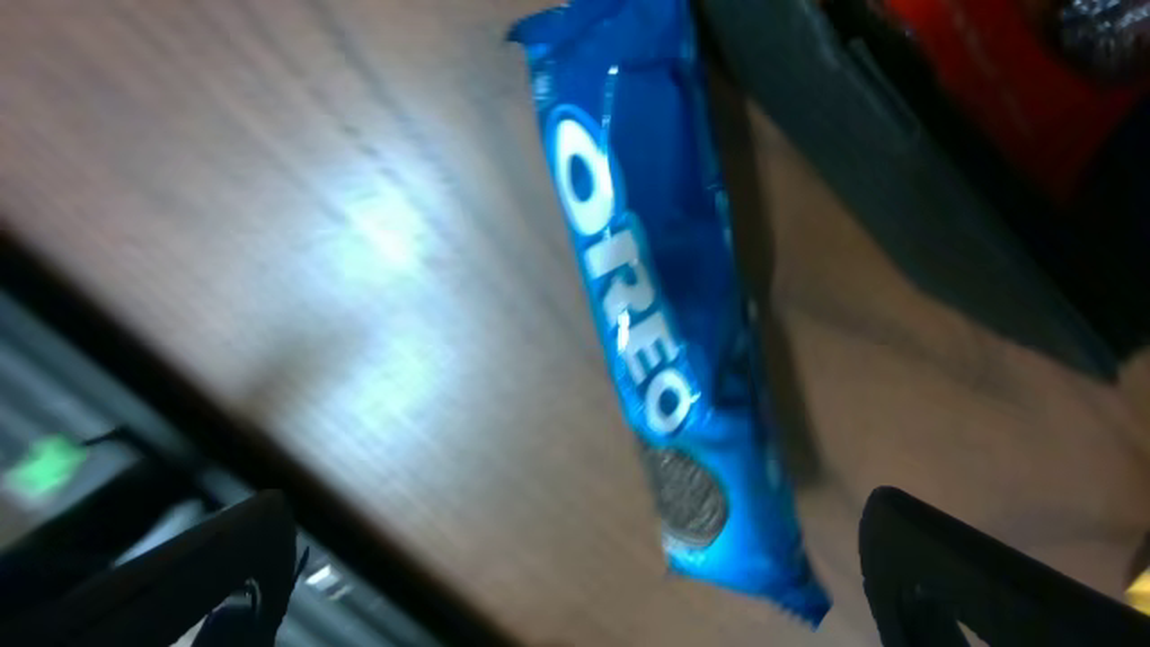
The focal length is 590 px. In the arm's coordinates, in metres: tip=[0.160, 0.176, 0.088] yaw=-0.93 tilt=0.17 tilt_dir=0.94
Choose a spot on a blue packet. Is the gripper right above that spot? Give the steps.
Blue packet: at (613, 56)
Going straight down, the gripper lands at: (588, 343)
Offset right in the picture: about 0.006 m
Offset up in the picture: about 0.083 m
Picture right, in the arm's axes = (cos(yaw), sin(yaw)) = (cos(-0.93), sin(-0.93)) = (0.598, -0.802)
Picture up, in the arm's axes = (-sin(yaw), cos(yaw)) = (0.802, 0.598)
Move = offset right * picture right + offset up * picture up = 0.006 * (0.598, -0.802) + 0.083 * (0.802, 0.598) = (0.070, 0.045) m
New position = tip + move = (0.160, 0.176) + (0.070, 0.045) = (0.230, 0.221) m
Length of the move = sqrt(0.070^2 + 0.045^2) = 0.083 m
Lined up (within 0.02 m)? 0.083 >= 0.02, so no
